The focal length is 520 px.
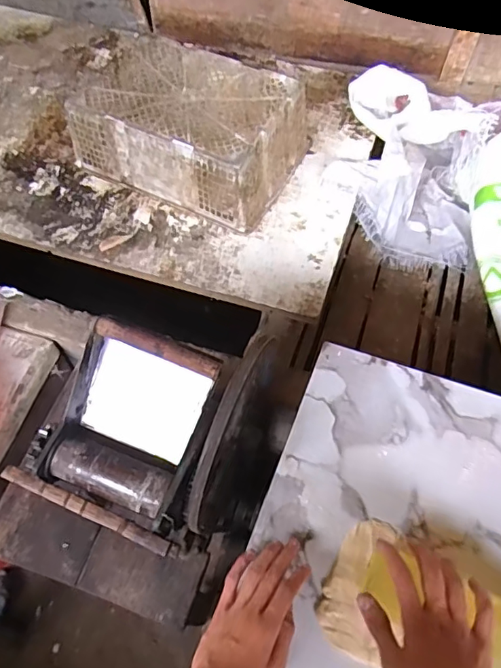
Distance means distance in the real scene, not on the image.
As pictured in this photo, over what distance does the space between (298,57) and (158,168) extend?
637 mm

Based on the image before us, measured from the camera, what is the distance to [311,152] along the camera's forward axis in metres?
1.243

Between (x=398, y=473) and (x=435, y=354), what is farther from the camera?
(x=435, y=354)

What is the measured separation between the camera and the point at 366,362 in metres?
0.719

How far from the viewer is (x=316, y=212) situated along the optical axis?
1.139 m

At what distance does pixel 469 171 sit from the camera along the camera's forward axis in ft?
4.044

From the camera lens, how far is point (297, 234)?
3.649 feet

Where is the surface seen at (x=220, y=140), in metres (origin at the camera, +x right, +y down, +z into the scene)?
(-0.059, -0.379, 1.023)

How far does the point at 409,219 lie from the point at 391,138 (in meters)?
0.254

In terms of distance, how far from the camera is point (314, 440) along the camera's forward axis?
2.180 feet

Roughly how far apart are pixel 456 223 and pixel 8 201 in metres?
1.049

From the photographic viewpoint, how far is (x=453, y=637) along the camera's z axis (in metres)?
0.473

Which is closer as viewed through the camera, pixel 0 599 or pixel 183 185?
pixel 183 185

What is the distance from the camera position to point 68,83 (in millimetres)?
1377

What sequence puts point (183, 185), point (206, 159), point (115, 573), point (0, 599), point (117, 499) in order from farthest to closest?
point (0, 599) → point (183, 185) → point (206, 159) → point (115, 573) → point (117, 499)

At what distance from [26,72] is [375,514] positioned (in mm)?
1423

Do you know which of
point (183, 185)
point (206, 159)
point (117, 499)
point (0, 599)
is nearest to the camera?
point (117, 499)

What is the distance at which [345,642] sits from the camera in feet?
1.783

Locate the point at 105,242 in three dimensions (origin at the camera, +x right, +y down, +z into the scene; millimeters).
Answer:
(-306, -194, 1102)

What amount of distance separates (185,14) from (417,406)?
4.262 feet

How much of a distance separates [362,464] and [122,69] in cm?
101.7

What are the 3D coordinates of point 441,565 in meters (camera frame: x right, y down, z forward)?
(0.193, 0.234, 0.527)
